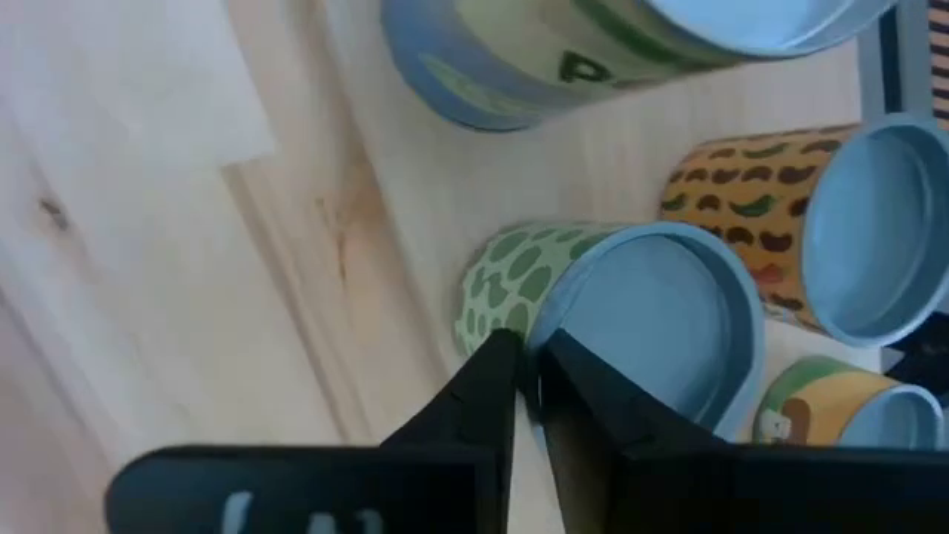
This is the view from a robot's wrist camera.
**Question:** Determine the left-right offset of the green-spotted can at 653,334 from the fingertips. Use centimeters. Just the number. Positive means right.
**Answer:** 3.2

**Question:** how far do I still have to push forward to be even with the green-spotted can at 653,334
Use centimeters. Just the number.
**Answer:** 1.0

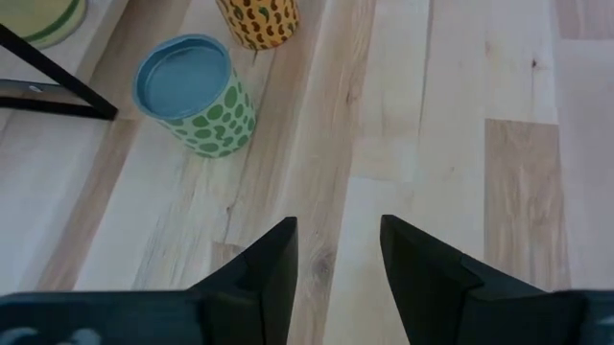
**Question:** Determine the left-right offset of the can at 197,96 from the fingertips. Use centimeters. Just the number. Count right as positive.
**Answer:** -8.1

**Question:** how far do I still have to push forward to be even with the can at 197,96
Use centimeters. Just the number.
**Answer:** 10.1

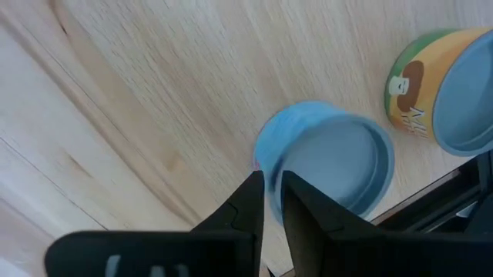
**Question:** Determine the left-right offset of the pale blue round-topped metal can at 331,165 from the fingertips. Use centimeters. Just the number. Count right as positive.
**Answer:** 3.2

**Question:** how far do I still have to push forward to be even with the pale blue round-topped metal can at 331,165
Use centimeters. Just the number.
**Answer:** 2.1

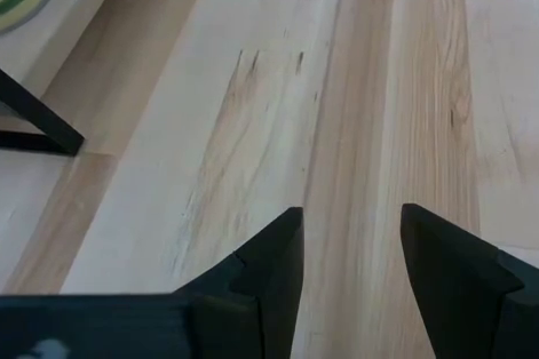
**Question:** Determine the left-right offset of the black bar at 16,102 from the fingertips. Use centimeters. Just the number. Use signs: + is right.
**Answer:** -14.0

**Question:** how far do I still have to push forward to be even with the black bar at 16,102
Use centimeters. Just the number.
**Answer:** 6.0

